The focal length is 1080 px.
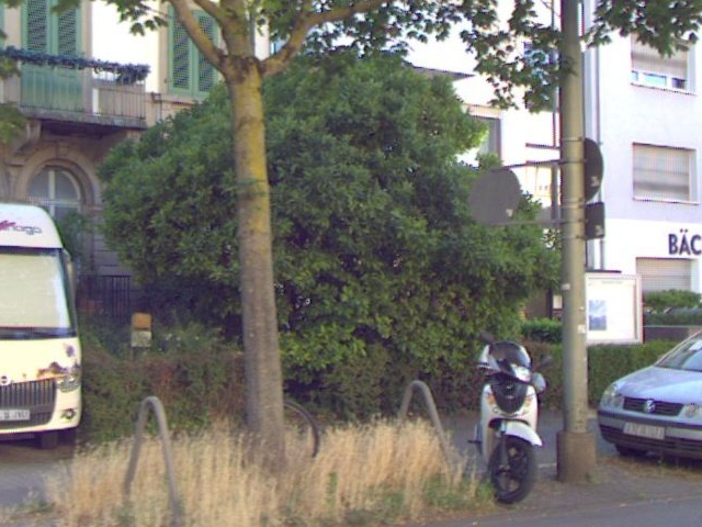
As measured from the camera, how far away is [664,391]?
11.5m

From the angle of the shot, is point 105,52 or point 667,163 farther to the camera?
point 667,163

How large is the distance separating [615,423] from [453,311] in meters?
3.29

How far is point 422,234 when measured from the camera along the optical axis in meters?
13.9

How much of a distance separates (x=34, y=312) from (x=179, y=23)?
433cm

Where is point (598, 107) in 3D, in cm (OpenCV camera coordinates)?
(603, -374, 2828)

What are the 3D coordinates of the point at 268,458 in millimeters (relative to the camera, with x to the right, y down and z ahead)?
(-659, 1458, 8418)

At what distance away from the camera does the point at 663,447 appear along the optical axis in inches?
489

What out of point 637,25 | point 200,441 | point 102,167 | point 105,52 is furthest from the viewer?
point 105,52

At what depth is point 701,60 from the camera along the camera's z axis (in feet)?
102

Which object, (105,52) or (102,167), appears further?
(105,52)

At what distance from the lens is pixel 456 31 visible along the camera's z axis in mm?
10275

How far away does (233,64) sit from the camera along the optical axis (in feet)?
28.0

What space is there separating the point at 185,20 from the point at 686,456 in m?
7.01

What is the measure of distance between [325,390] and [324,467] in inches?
260

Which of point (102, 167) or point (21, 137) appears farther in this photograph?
point (21, 137)

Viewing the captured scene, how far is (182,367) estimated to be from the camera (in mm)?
12196

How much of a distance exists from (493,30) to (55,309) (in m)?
5.31

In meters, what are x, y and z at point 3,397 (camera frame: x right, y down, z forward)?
(-3.53, 1.32, 10.59)

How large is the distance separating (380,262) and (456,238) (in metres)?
1.20

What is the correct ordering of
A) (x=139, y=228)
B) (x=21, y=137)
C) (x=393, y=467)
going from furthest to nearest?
(x=21, y=137), (x=139, y=228), (x=393, y=467)

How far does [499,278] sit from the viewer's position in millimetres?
14945

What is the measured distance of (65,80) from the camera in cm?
1844
